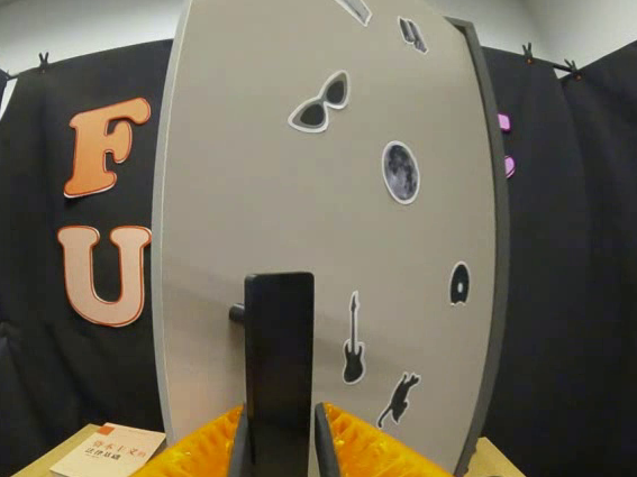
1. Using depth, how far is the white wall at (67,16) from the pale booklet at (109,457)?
About 66.7 in, straight-line.
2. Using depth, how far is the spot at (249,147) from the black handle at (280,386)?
About 5.0 in, straight-line.
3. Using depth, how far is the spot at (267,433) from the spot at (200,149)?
About 5.7 in, straight-line.
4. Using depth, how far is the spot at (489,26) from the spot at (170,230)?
About 64.2 in, straight-line.
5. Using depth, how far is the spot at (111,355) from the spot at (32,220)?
About 19.3 in, straight-line.
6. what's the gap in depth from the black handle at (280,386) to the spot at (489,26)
That's about 40.3 in.
